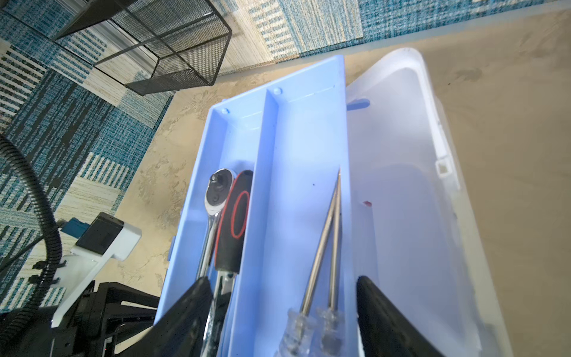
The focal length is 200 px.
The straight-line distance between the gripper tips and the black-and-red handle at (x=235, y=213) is 60 millimetres.
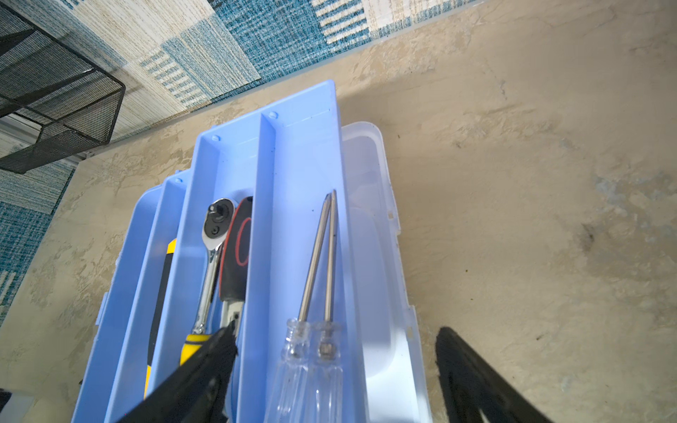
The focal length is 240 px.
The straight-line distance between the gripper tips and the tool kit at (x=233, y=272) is 77 millimetres.
